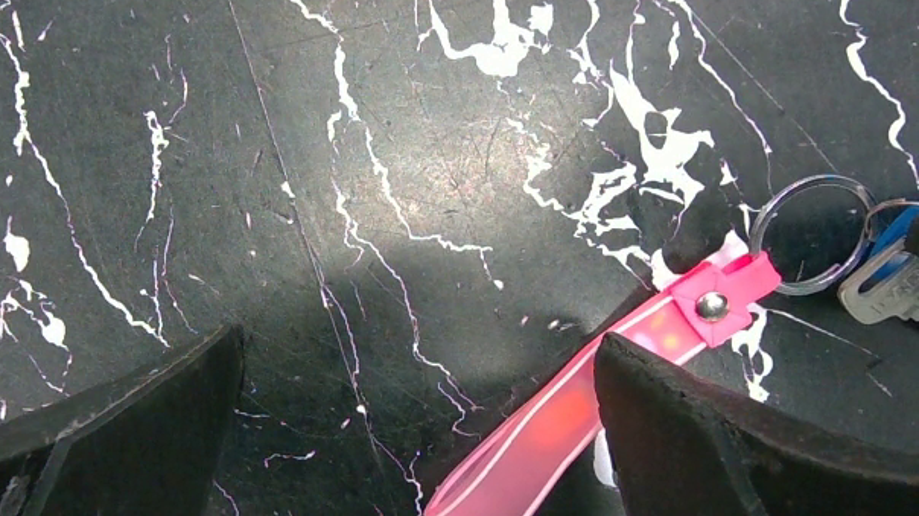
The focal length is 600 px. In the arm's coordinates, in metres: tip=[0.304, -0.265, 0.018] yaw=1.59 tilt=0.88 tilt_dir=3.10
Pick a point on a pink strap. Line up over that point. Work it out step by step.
Pink strap: pixel (484, 503)
Spot straight below the gripper: (412, 344)
Gap right in the picture ≈ 0.016 m
Gap up in the picture ≈ -0.035 m
Picture right, in the arm's axes = (cos(yaw), sin(yaw)) = (cos(1.59), sin(1.59)) = (-0.019, 1.000)
Picture up, in the arm's axes = (-sin(yaw), cos(yaw)) = (-1.000, -0.019)
Move = gap right × picture right + gap up × picture up = 0.016 × (-0.019, 1.000) + (-0.035) × (-1.000, -0.019) = (0.035, 0.017) m
Target = tip + move = (0.304, -0.265) + (0.035, 0.017) = (0.339, -0.248) m
Distance to move = √(0.035² + 0.017²) = 0.039 m
Lined up to begin with (within 0.02 m)? 0.039 ≥ 0.02, so no
